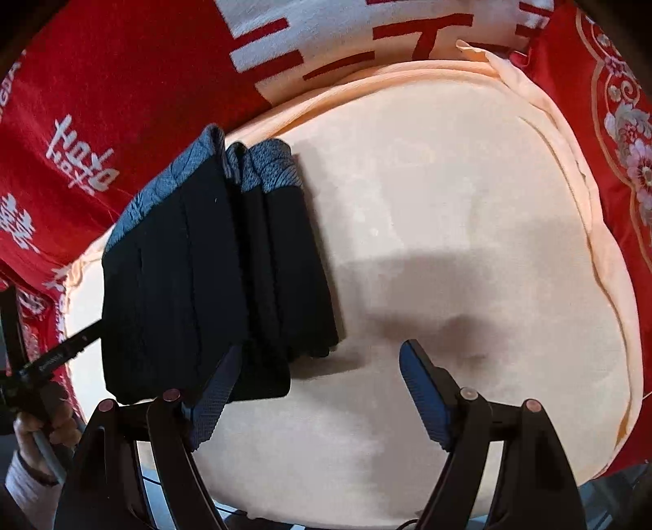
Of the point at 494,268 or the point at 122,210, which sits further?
the point at 122,210

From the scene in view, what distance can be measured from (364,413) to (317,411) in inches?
1.41

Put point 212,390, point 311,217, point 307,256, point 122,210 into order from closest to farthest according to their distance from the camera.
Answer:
1. point 212,390
2. point 307,256
3. point 311,217
4. point 122,210

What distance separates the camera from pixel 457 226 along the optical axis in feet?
0.516

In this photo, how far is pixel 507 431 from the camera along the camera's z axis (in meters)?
0.055

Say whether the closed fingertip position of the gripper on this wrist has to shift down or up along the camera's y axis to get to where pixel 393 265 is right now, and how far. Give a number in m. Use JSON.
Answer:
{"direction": "up", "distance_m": 0.045}

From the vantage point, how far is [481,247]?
0.490 feet

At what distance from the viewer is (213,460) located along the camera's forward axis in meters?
0.201

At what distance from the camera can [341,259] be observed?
0.607ft

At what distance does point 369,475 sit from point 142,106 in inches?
15.59

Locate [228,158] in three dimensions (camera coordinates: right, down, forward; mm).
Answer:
(-67, -86, 159)

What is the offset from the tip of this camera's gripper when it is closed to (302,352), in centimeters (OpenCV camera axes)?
(-1.2, 0.9, 1.8)

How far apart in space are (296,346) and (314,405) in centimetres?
6.6

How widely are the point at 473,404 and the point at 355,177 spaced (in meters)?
0.177

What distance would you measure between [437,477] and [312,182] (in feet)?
0.878

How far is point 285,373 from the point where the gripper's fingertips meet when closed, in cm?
2.7

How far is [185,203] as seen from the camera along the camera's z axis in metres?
0.155

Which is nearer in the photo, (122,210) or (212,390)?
(212,390)

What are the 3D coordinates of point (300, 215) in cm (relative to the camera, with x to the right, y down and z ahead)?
(-1.3, -4.1, 16.5)

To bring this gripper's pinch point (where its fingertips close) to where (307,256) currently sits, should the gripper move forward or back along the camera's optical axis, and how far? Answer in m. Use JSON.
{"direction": "forward", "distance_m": 0.029}

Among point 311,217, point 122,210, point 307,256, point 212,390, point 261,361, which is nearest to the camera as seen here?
point 212,390

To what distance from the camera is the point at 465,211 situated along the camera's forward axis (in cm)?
15.6

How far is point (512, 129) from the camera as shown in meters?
0.145

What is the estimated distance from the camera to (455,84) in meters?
0.166

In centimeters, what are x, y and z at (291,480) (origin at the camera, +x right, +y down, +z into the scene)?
(-2.6, 18.4, 17.1)

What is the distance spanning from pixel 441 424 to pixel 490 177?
0.178 m
